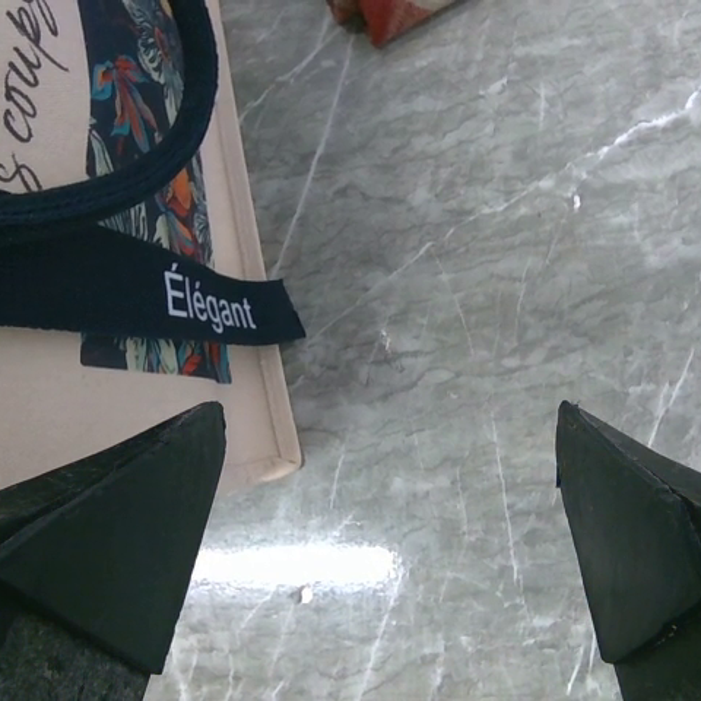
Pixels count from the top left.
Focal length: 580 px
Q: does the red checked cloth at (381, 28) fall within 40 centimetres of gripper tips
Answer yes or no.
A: Yes
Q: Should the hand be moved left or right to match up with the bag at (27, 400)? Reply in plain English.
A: Left, as far as I can tell.
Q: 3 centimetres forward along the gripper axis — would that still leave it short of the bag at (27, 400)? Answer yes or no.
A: No
